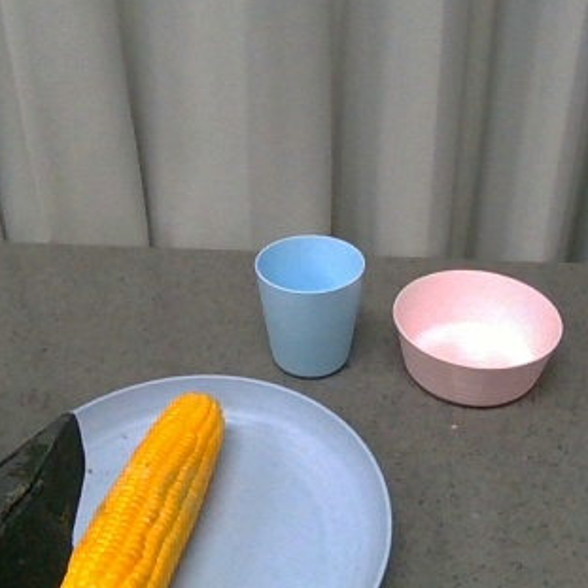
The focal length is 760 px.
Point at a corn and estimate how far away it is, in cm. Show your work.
Position in the image: (142, 517)
Endpoints: (105, 500), (188, 542)
Apparent size = √((188 - 105)² + (542 - 500)²) = 93 px
Real size ≈ 4.8 cm
Depth = focal length × real size / apparent size = 760 × 4.8 / 93 = 39.2 cm
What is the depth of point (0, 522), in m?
0.078
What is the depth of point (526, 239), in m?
0.703
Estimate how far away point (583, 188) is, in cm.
69.7
